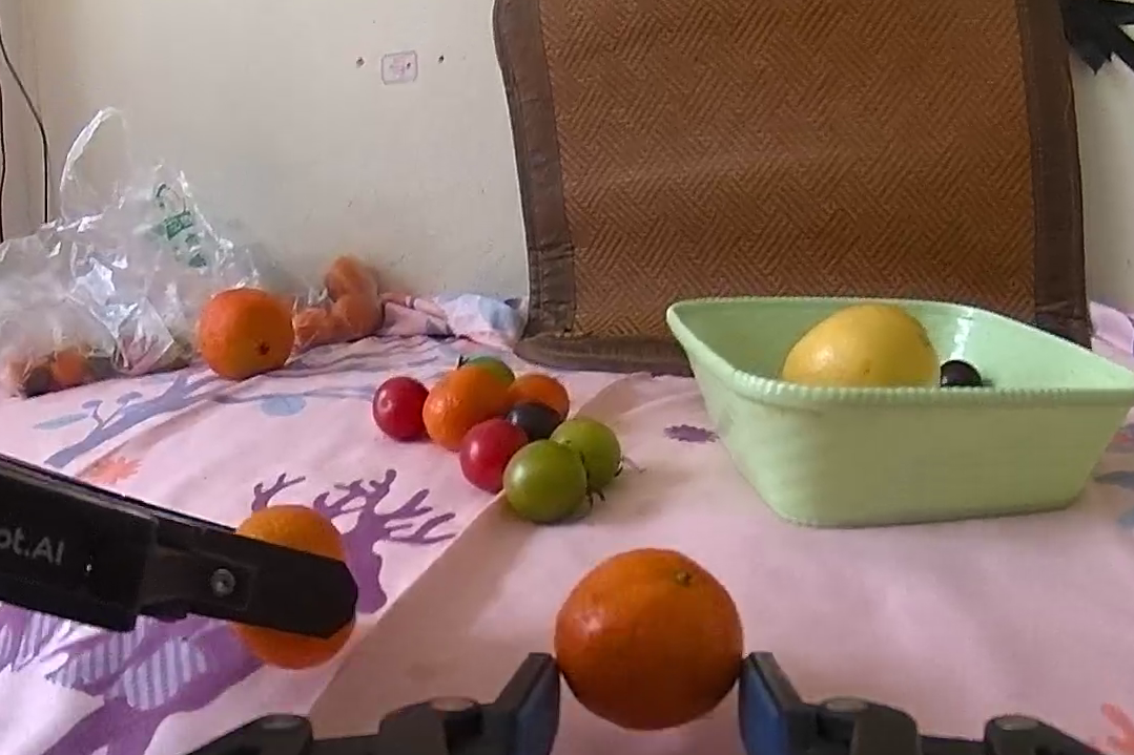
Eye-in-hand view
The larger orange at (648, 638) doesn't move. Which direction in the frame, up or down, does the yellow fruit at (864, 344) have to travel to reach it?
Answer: down
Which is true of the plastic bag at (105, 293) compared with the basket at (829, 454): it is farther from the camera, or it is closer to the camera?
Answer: farther
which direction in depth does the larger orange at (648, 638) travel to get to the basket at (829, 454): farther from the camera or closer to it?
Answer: farther
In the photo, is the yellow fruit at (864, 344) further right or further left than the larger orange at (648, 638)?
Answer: right
